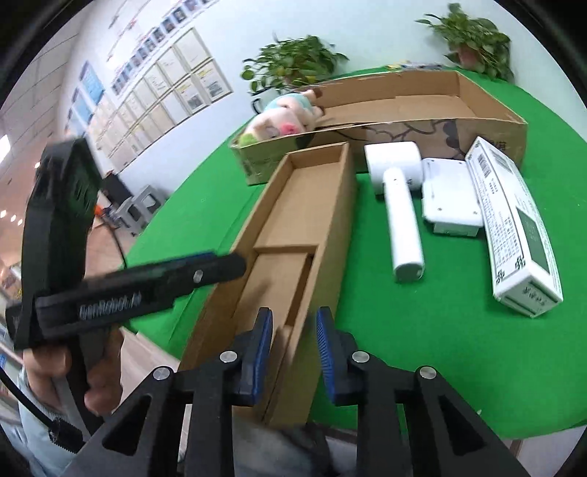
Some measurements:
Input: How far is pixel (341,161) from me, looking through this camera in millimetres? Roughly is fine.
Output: 210 mm
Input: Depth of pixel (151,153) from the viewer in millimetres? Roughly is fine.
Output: 2140 mm
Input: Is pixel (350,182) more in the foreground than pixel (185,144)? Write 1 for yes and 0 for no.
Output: 1
